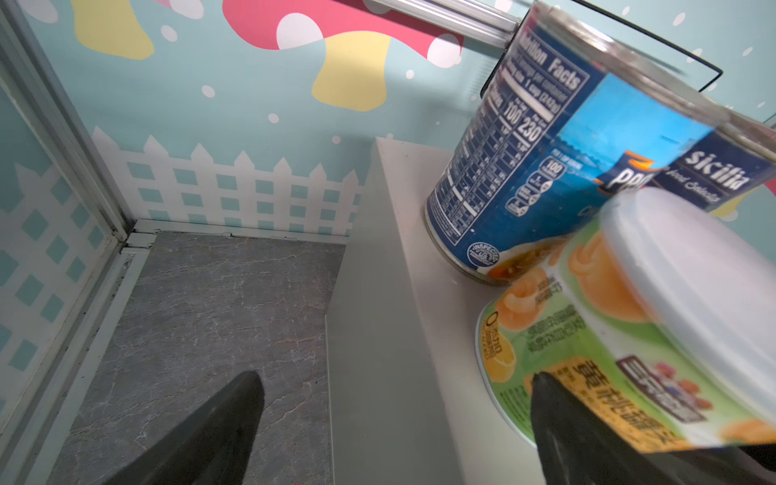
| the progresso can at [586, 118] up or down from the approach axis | up |
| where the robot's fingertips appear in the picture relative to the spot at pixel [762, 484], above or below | above |
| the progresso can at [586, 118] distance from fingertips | 4in |
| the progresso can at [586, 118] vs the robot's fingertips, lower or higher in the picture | higher |
